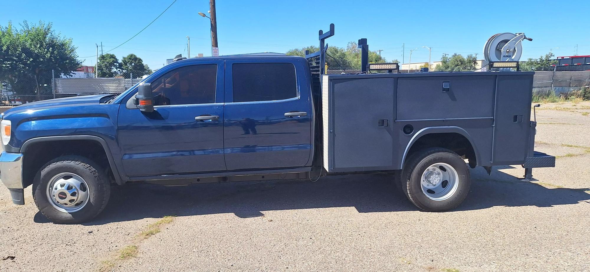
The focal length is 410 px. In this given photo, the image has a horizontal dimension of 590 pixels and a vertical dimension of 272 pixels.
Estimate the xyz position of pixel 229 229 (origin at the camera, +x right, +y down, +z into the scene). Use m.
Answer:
(-0.74, 1.06, 4.61)

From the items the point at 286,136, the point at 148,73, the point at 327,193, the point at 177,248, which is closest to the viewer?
the point at 177,248

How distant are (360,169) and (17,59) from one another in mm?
22270

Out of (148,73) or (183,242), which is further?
(148,73)

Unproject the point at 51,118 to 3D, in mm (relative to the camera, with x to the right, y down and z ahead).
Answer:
(-2774, -198, 4629)

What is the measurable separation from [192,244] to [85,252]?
1.04m

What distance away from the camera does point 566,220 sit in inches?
187

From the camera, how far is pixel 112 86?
1998cm

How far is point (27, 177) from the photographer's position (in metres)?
4.86

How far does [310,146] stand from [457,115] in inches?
72.9

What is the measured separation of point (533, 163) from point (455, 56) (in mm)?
40415

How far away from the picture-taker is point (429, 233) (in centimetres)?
442

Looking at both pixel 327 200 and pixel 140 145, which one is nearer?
pixel 140 145

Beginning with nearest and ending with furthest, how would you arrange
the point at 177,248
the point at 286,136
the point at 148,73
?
the point at 177,248
the point at 286,136
the point at 148,73

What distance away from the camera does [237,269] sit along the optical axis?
11.9 feet

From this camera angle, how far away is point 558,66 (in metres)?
29.5

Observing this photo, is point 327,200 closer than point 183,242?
No

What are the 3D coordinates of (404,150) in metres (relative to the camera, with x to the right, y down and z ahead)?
(1.36, 0.18, 5.04)

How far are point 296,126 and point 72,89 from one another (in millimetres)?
18270

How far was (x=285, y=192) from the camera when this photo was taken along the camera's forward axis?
6.03 m

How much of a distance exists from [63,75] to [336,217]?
24140 mm

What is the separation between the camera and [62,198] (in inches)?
187

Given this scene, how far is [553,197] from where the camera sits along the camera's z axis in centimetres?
568
